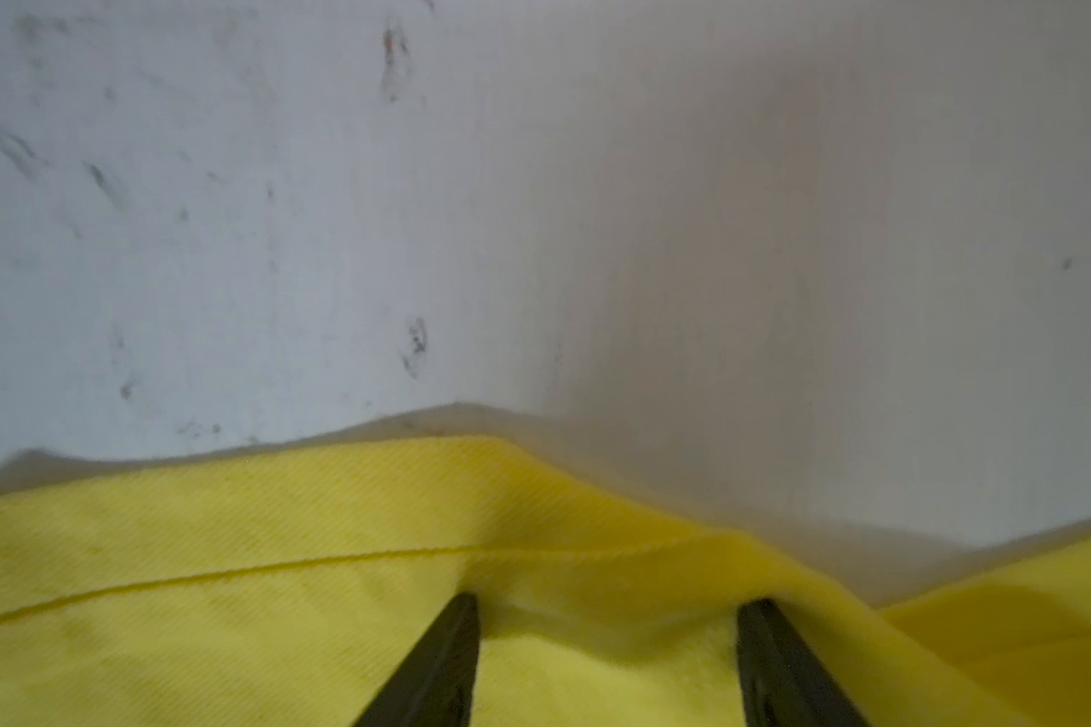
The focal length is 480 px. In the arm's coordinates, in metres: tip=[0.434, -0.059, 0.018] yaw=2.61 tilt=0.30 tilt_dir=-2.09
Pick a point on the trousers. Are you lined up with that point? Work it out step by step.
Trousers: pixel (203, 637)
Going straight down, the gripper lands at: (599, 624)
Offset right in the image ≈ -0.081 m
Offset up in the image ≈ -0.005 m
Image right, in the arm's axes = (cos(yaw), sin(yaw)) = (cos(2.61), sin(2.61)) = (-0.862, 0.507)
Image up, in the arm's axes = (-sin(yaw), cos(yaw)) = (-0.507, -0.862)
Move = offset right × image right + offset up × image up = -0.081 × (-0.862, 0.507) + (-0.005) × (-0.507, -0.862) = (0.072, -0.037) m
New position = tip + move = (0.434, -0.059) + (0.072, -0.037) = (0.506, -0.096) m
Distance to move = √(0.072² + (-0.037)²) = 0.081 m
Lined up (within 0.02 m)? 0.081 ≥ 0.02, so no
